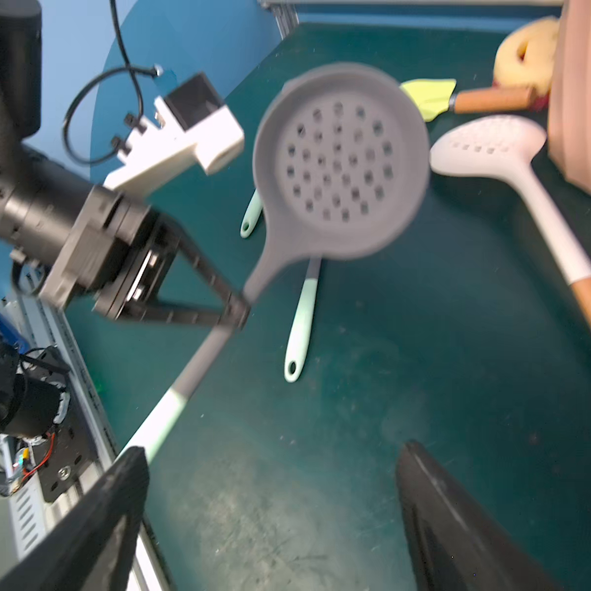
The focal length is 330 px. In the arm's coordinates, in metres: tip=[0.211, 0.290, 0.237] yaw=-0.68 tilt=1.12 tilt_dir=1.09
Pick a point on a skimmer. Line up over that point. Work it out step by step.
Skimmer: pixel (341, 164)
Spot straight below the gripper: (367, 507)
Gap right in the picture ≈ 0.034 m (measured parallel to the ground, though from here the point appears left of the landing spot)
Gap up in the picture ≈ 0.174 m
Picture right, in the arm's axes = (cos(yaw), sin(yaw)) = (cos(-0.68), sin(-0.68)) = (0.778, -0.629)
Picture up, in the arm's axes = (-sin(yaw), cos(yaw)) = (0.629, 0.778)
Move = gap right * picture right + gap up * picture up = 0.034 * (0.778, -0.629) + 0.174 * (0.629, 0.778) = (0.136, 0.114) m
Goal = tip + move = (0.211, 0.290) + (0.136, 0.114) = (0.347, 0.404) m
Distance to move = sqrt(0.136^2 + 0.114^2) = 0.177 m
Lined up already (within 0.02 m)? 0.177 >= 0.02, so no
